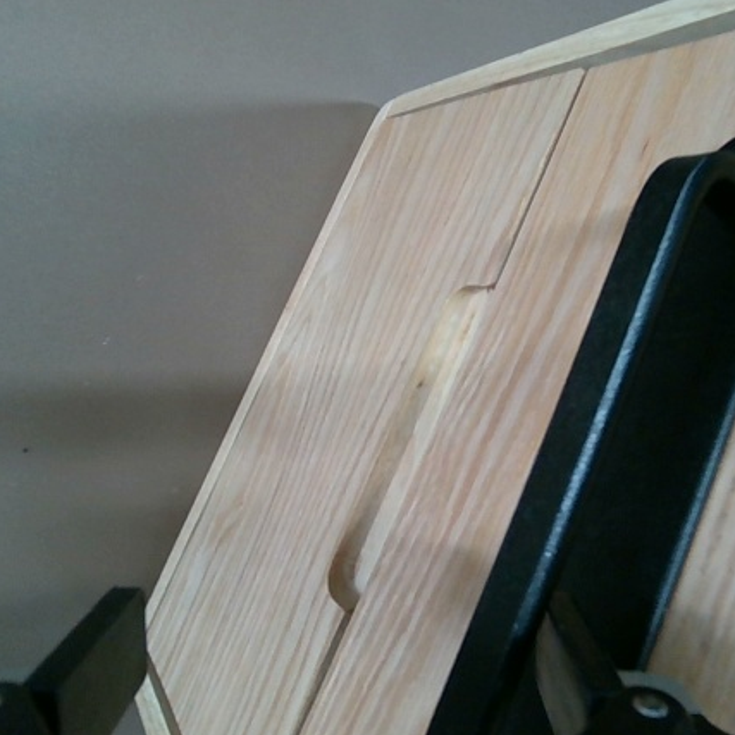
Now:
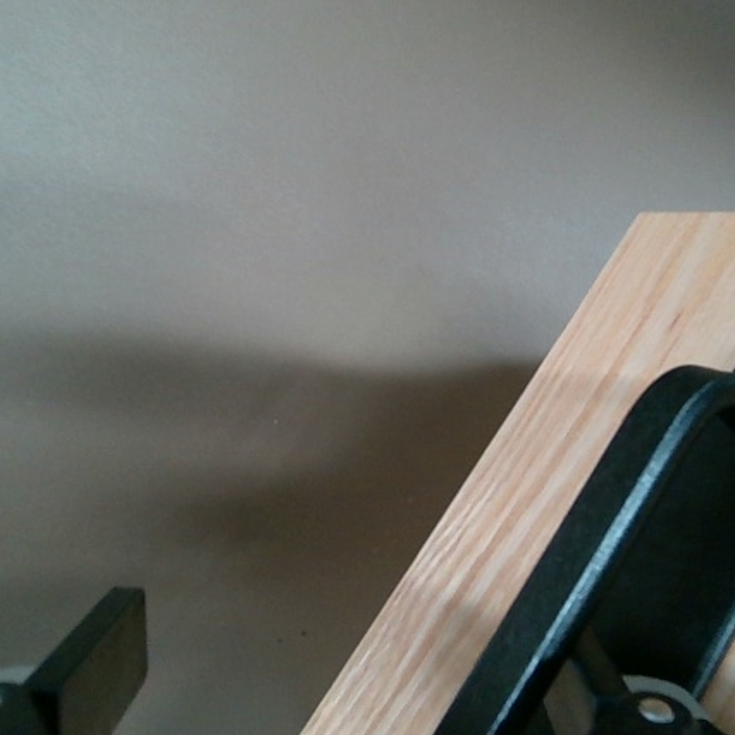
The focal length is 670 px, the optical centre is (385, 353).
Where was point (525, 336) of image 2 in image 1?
[260, 70]
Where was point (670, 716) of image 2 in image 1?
on the gripper
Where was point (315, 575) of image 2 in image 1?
[27, 379]
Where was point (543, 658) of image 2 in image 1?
on the gripper
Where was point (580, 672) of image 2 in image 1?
on the gripper
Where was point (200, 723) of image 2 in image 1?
out of view
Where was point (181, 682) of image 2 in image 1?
out of view
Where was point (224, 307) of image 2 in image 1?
out of view
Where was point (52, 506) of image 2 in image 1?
out of view
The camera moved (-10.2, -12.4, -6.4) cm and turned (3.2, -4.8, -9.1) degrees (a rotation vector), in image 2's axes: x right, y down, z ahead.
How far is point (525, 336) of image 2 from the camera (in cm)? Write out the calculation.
Match in image 1: (260, 70)
Lens distortion: small
Without the rotation = (260, 70) rotated by (-3.2, 4.8, 9.1) degrees = (361, 104)
Disparity in y = 104 - 336 = -232 px
Pixels from centre = 104 - 353 = -249 px
Depth = (focal length * move down - pixels from centre * move ahead) / disparity = (670 * (-12.4) - (-249) * (-6.4)) / (-232) = (-8308 - 1593.6) / (-232) = -9901.6 / (-232) = 42.7 cm
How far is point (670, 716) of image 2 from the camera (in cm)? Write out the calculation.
Match in image 1: it moves with the camera, so can't triangulate
Depth by eye: about 9.9 cm
